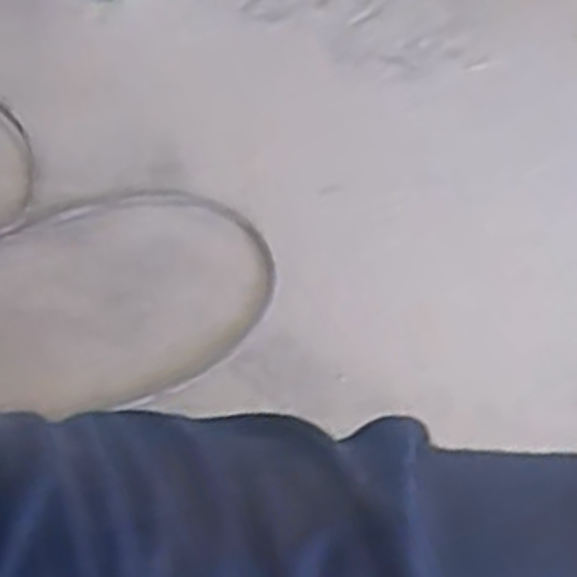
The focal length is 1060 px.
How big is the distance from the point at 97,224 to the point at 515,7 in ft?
2.043

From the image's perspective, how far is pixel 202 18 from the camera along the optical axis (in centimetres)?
140.6

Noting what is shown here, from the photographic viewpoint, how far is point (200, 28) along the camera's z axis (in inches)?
54.70

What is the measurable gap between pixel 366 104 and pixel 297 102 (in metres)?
0.084

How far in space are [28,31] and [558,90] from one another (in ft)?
2.129

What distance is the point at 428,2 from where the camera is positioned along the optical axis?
1.435 meters

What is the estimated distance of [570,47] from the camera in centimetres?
137.1

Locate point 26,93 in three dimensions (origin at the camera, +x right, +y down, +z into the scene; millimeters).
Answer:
(-311, -230, 1247)

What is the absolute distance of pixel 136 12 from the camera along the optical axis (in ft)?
4.582

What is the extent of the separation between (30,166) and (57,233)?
5.02 inches

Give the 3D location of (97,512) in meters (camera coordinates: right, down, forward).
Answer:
(-0.053, 0.062, 0.284)

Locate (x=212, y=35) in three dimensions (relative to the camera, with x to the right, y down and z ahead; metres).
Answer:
(-0.100, -0.322, 1.384)

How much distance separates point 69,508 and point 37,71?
106.9 centimetres

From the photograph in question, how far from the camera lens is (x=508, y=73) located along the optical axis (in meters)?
1.345

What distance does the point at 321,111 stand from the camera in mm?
1313

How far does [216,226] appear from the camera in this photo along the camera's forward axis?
116.4cm

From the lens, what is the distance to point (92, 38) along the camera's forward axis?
4.411ft
